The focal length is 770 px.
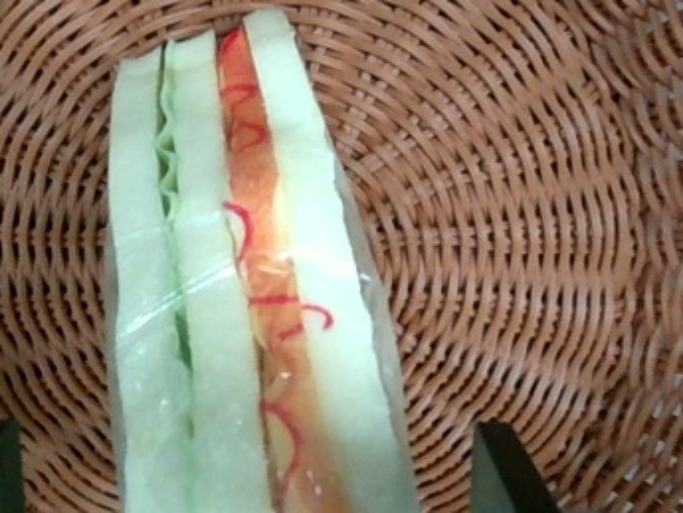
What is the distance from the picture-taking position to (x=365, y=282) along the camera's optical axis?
15.8cm

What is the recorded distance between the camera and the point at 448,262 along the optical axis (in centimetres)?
22.6

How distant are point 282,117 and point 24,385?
0.405 ft

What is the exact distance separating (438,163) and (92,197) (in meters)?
0.100

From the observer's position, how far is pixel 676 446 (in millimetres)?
220

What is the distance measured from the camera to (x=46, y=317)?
0.225m

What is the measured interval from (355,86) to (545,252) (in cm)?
7.3

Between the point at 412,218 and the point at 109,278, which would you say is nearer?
the point at 109,278

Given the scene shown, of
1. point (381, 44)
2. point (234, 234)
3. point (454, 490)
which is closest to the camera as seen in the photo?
point (234, 234)

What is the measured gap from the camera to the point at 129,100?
0.599ft

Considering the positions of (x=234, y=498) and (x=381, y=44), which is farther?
(x=381, y=44)

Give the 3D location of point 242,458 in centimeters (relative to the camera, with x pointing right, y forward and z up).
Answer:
(-1.7, 13.6, -3.5)

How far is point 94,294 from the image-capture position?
0.225 m

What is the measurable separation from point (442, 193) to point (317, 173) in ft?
0.220

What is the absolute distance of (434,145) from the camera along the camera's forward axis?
21.9 centimetres

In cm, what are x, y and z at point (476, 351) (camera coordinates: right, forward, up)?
(4.0, 23.2, -2.8)

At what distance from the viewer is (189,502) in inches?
5.30

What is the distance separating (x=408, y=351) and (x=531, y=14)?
0.338ft

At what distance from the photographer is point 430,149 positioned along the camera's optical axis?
21.8cm

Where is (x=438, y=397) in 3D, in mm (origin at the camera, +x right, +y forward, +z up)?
(29, 237, -42)

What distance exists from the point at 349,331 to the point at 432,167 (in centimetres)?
8.5

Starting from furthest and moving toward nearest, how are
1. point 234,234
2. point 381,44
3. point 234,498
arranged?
point 381,44 > point 234,234 > point 234,498

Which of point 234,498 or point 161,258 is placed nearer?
point 234,498
